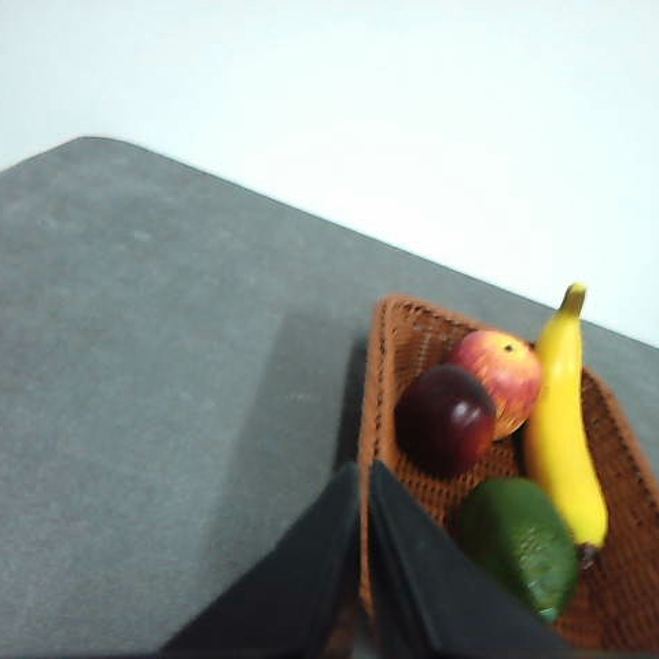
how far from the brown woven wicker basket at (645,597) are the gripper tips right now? 29.4 cm
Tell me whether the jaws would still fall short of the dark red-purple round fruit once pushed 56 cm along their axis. no
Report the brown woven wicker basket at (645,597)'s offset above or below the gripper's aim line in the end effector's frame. 18.8 cm down
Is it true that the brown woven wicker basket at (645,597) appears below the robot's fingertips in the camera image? yes
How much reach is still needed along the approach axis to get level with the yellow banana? 25.5 cm
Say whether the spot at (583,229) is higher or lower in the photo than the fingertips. higher
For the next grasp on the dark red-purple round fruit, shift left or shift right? right
